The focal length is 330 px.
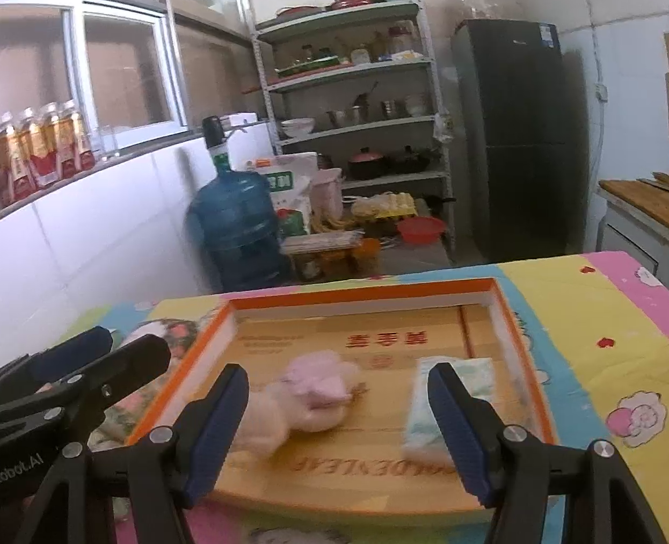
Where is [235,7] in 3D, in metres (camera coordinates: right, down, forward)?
(-0.689, -1.829, 1.651)

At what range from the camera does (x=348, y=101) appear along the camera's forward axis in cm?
197.8

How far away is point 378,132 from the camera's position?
2.029 meters

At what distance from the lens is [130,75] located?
0.835 meters

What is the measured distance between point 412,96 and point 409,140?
1.000 ft

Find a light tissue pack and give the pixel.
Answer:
(424, 412)

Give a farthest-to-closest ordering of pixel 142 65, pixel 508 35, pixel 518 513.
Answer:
pixel 508 35
pixel 142 65
pixel 518 513

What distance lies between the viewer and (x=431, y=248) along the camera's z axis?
3.631ft

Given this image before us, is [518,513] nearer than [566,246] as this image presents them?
Yes

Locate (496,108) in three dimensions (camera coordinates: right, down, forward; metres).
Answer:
(0.847, -0.870, 1.434)

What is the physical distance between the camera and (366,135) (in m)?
2.046

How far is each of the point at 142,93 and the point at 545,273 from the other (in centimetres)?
128.2

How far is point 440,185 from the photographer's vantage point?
197.6 cm

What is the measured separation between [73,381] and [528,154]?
1.974 meters

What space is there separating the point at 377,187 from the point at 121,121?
4.987 feet

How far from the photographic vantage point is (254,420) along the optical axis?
20.1 cm

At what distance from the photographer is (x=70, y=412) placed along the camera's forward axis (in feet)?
0.234

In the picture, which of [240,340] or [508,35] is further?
[508,35]

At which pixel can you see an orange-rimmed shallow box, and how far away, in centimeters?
[366,290], 34.1 centimeters
